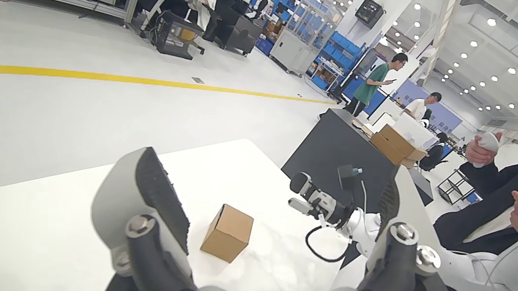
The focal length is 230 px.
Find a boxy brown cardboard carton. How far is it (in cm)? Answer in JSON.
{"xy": [228, 235], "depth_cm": 48.6}
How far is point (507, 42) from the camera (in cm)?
475.9
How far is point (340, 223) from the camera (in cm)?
53.2
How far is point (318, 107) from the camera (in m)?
5.175
